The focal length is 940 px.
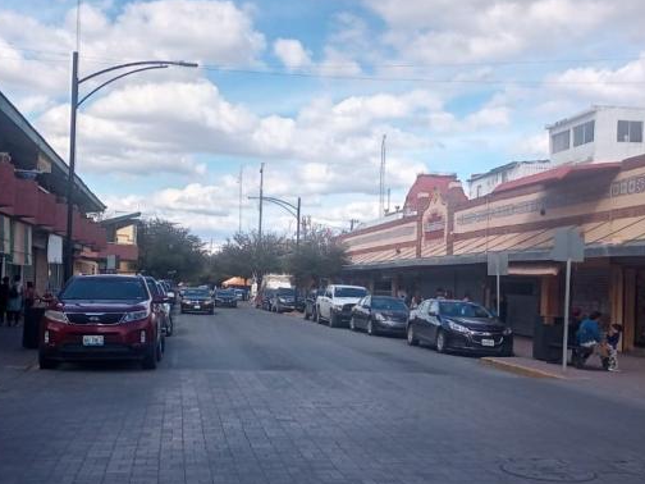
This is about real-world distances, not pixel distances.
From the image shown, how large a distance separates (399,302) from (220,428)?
74.8 feet

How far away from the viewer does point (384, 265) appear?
151 ft

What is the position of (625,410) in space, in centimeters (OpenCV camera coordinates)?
(448, 250, 1405)

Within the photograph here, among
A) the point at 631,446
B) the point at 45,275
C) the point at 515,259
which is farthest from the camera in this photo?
the point at 45,275

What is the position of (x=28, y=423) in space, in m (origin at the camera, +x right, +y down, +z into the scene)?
(-3.43, 2.12, 10.72)

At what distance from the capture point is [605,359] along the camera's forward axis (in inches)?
824

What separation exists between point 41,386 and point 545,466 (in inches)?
332

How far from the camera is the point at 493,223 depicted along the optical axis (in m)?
37.3

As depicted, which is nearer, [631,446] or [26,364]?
[631,446]

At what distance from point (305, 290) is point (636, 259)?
121 feet

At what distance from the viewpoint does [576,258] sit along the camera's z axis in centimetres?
1954

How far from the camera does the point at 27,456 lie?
28.9 feet

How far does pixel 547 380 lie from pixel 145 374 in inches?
306

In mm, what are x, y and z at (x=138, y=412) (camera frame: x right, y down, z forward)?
(-2336, 2173, 11735)

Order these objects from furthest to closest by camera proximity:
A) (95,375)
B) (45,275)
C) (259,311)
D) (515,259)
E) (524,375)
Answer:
(259,311) → (45,275) → (515,259) → (524,375) → (95,375)

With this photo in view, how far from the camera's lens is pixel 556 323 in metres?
22.5

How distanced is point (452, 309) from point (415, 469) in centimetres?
1743

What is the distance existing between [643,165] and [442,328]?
7251 mm

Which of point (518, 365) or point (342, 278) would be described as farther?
point (342, 278)

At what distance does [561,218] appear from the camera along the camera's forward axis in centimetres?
3105

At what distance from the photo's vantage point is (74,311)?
16.6 metres

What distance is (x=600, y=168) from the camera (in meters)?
28.0

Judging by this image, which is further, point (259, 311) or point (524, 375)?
point (259, 311)
